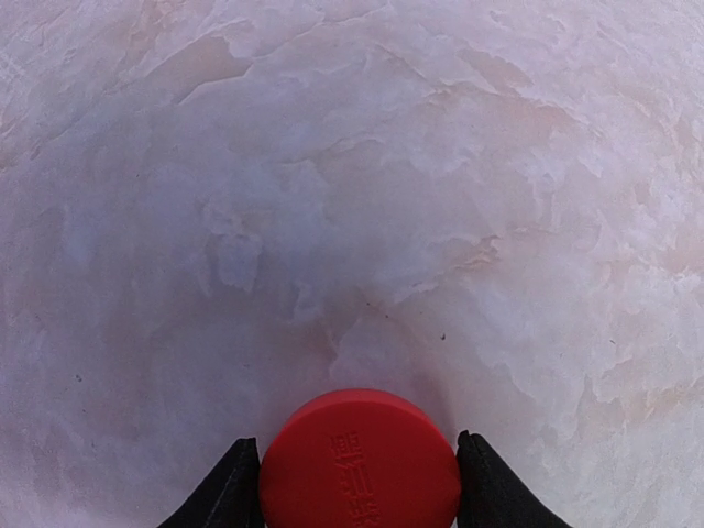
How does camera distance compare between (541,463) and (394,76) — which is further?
(394,76)

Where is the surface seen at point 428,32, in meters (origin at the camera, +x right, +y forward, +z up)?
(0.029, 0.129, 0.089)

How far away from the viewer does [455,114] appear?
0.122m

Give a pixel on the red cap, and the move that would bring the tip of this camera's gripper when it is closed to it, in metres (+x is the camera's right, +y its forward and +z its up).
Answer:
[360, 468], offset (0.000, -0.013, 0.004)

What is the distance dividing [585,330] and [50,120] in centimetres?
22.3

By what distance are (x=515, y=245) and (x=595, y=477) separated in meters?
0.085

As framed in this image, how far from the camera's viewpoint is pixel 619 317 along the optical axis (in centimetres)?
11.0

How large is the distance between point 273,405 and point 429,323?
5.1cm

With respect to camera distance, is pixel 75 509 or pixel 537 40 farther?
pixel 537 40

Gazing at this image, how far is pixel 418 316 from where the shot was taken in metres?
0.110

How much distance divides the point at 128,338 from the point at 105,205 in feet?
0.156

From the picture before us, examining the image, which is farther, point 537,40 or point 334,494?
point 537,40

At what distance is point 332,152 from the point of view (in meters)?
0.119

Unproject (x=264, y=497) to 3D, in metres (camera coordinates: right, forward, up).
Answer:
(-0.021, 0.079, -0.056)

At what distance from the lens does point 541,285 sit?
11.2 cm

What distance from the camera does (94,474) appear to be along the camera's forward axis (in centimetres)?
9.9

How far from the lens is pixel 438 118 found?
122mm

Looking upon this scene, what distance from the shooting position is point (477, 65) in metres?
0.126
